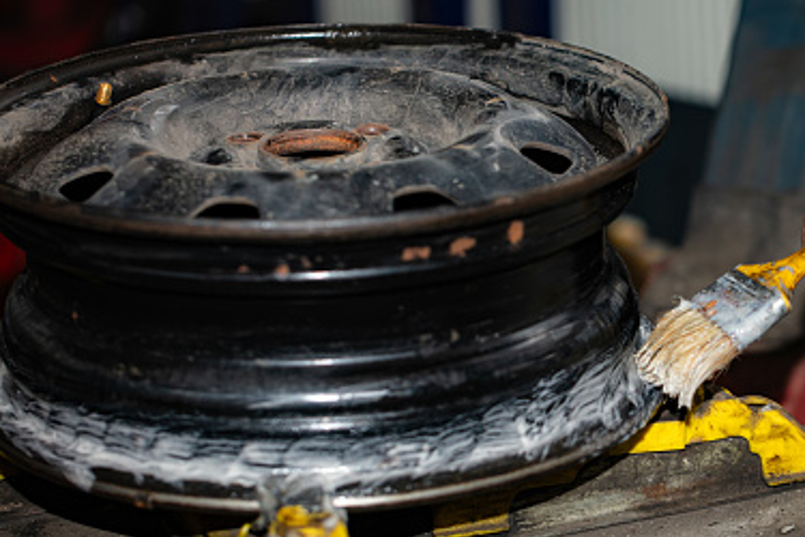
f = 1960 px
the brush bristle seen at (x=685, y=353) width, estimated - 47 mm
depth of the brush bristle seen at (x=685, y=353) - 1125 mm
